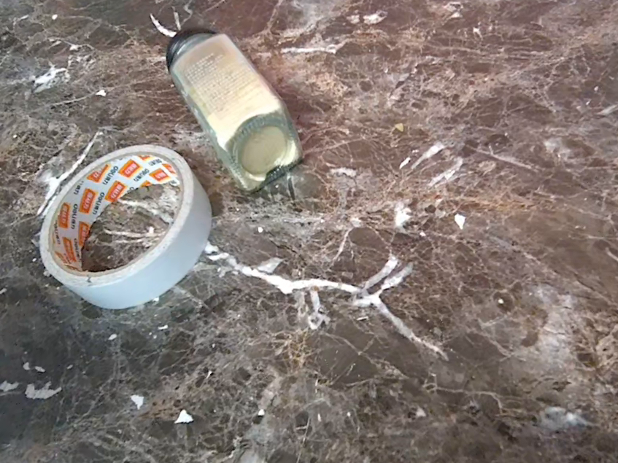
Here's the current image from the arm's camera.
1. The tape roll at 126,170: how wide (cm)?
8.8cm
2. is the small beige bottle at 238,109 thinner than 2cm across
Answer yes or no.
No
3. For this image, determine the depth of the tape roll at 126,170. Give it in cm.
29.9cm
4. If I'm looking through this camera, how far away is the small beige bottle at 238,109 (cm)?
26.0cm
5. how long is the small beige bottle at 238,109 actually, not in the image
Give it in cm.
10.3cm
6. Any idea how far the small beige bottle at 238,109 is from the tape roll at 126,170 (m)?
0.089m
